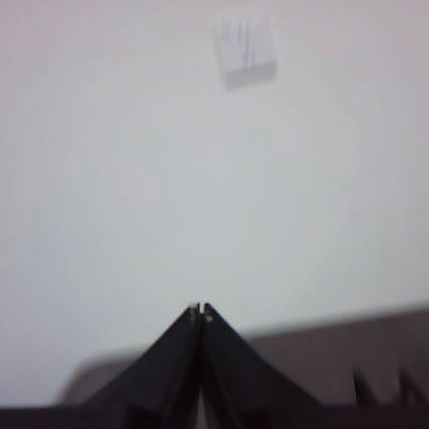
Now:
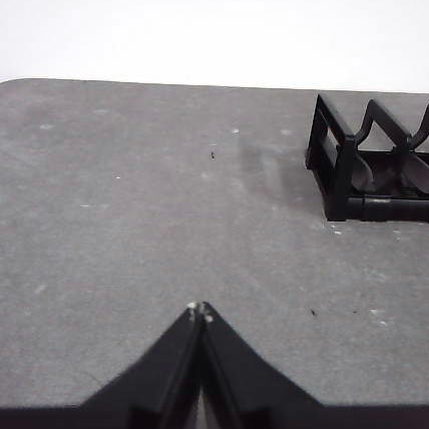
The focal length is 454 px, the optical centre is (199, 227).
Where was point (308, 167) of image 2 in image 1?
out of view
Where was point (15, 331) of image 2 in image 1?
out of view
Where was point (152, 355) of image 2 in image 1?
on the gripper
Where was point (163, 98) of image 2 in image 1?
hidden
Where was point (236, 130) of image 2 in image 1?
hidden
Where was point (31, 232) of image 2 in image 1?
out of view
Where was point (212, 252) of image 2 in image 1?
out of view
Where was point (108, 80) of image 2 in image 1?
hidden
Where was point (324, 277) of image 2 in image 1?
out of view
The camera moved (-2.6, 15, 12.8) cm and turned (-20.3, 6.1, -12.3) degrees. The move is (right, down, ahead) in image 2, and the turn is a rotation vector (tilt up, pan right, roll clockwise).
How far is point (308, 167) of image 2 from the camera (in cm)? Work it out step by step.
In image 1: out of view, so can't triangulate
Depth ≈ 48.7 cm
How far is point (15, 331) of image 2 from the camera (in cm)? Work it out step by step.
In image 1: out of view, so can't triangulate
Depth ≈ 28.2 cm
